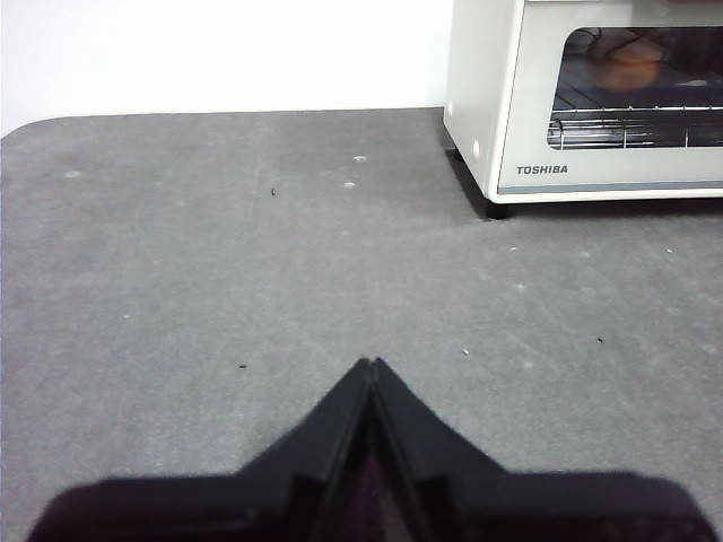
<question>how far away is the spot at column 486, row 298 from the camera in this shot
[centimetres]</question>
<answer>35.7</answer>
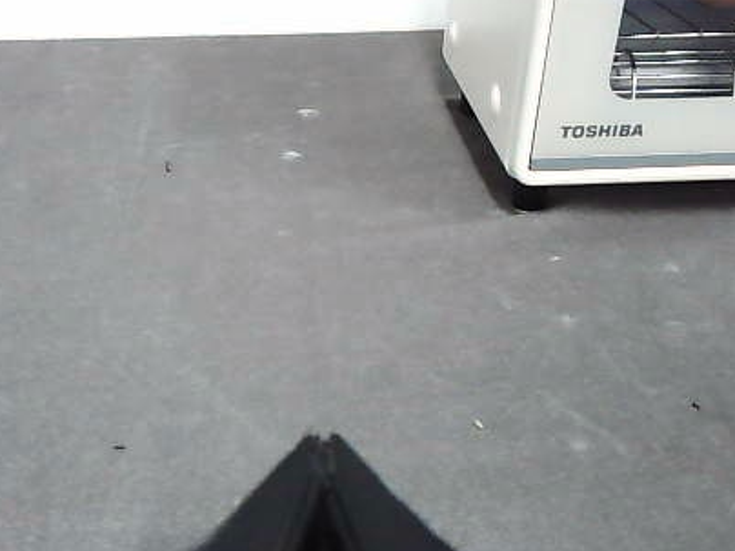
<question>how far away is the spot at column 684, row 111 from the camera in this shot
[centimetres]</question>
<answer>42.0</answer>
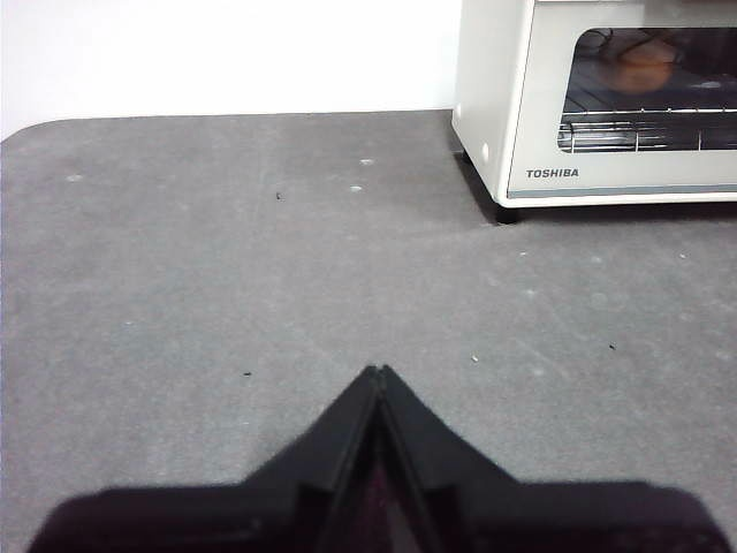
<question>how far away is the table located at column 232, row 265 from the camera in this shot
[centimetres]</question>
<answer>39.8</answer>
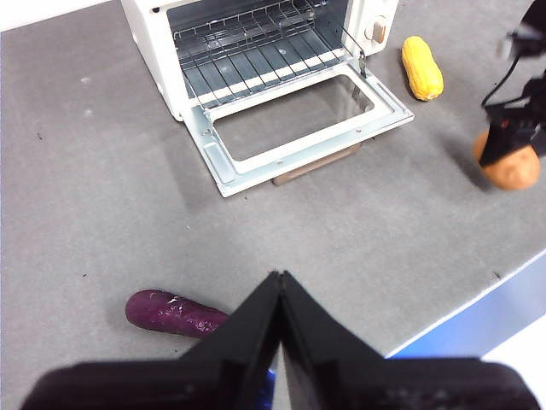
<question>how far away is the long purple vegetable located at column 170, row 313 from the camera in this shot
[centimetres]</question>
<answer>40.4</answer>
